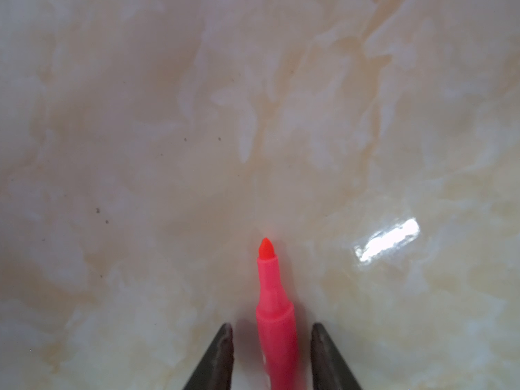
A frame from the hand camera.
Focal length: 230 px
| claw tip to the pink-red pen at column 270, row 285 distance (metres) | 0.022 |
